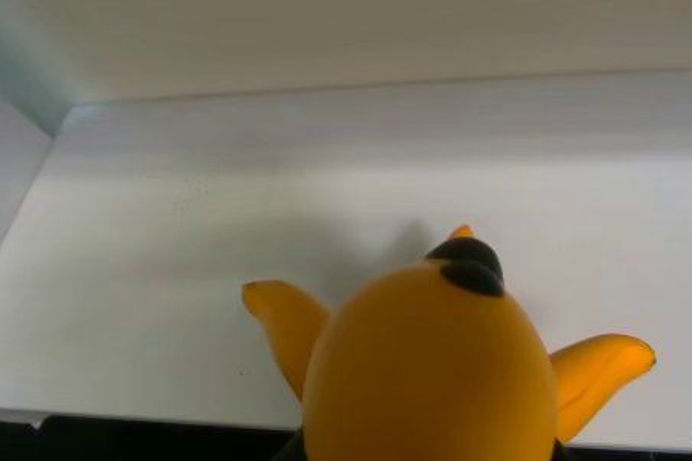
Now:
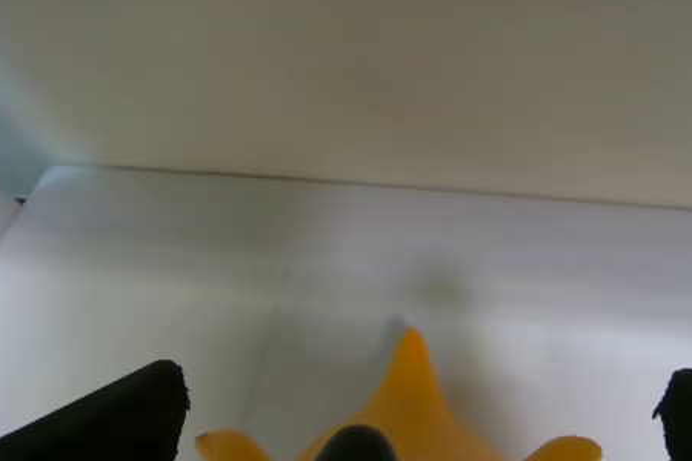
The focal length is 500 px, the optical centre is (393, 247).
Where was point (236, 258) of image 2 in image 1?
[232, 155]
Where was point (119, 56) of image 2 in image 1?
out of view
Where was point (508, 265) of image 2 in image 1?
[445, 130]
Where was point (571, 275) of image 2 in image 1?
[494, 131]
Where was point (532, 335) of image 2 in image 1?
[466, 176]
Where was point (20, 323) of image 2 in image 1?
[69, 223]
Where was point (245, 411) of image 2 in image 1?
[253, 256]
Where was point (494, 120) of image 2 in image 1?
[419, 13]
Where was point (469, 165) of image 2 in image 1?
[408, 57]
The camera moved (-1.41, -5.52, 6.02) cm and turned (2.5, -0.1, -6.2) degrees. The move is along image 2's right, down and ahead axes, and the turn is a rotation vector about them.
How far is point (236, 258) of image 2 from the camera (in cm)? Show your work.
Same point in image 1: (232, 155)
Lens distortion: small
With the camera's turn undone = (232, 155) rotated by (-2.5, 0.1, 6.2) degrees = (244, 161)
Disparity in y = 161 - 258 = -97 px
Pixels from centre = 161 - 247 = -86 px
Depth = (focal length * move down - pixels from centre * move ahead) / disparity = (500 * (-5.52) - (-86) * 6.02) / (-97) = (-2760 - (-517.72)) / (-97) = -2242.28 / (-97) = 23.1 cm
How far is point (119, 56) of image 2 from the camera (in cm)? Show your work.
Same point in image 1: out of view, so can't triangulate
Depth by eye ≈ 20.3 cm
